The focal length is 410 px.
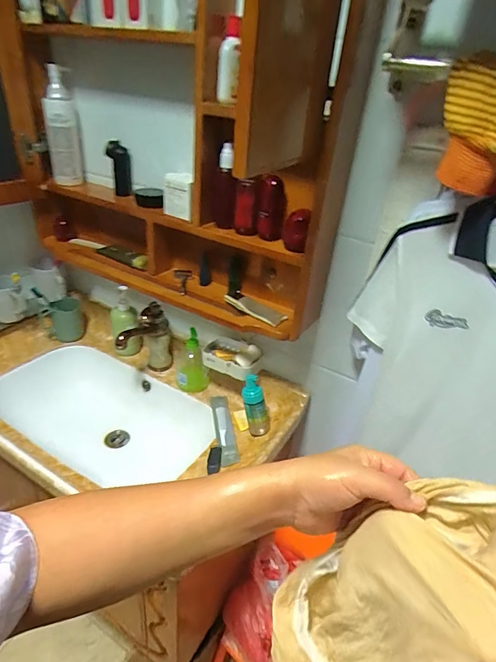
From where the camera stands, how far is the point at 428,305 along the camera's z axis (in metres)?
0.63

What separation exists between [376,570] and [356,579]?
23 millimetres

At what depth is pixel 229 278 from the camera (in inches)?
38.29

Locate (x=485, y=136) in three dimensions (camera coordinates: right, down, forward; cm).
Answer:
(27.2, -22.2, 46.4)

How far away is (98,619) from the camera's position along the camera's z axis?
1231 millimetres

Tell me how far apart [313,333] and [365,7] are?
0.60 metres

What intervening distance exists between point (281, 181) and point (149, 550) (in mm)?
638

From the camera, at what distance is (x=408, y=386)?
0.69m

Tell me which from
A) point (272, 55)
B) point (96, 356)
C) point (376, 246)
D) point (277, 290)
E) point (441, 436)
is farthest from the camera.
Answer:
point (96, 356)

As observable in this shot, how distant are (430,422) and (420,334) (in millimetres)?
146

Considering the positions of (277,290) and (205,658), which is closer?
(277,290)

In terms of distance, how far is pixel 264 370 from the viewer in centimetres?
98.6

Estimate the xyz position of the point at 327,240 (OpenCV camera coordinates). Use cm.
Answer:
(14.5, -16.5, 73.8)

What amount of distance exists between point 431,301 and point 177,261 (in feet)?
2.14

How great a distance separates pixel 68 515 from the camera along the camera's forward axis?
309 mm

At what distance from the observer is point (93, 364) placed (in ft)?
3.91

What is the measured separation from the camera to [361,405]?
2.652 feet

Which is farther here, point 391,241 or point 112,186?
point 112,186

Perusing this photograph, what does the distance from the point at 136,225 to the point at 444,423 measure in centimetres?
83.1

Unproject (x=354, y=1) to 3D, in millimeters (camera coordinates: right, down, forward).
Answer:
(140, -432, 533)

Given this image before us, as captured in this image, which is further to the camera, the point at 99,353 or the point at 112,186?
the point at 99,353

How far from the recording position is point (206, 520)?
1.085ft

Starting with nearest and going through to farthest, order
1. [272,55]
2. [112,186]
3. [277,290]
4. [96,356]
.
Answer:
1. [272,55]
2. [277,290]
3. [112,186]
4. [96,356]
